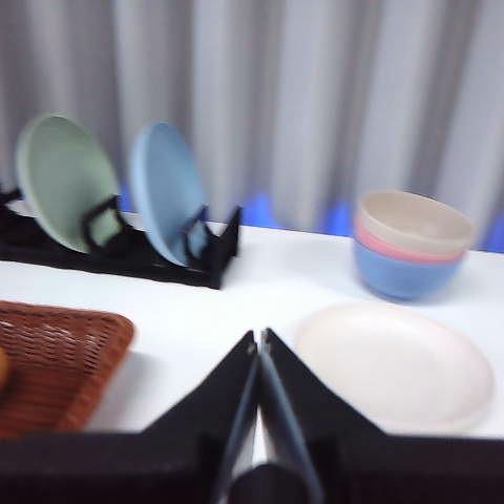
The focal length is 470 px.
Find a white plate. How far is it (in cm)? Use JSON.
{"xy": [393, 365], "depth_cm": 50.3}
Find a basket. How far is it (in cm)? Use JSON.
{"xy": [41, 335], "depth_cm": 45.0}
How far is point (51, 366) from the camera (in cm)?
45.0
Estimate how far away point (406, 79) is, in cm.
69.6
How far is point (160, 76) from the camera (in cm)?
75.7
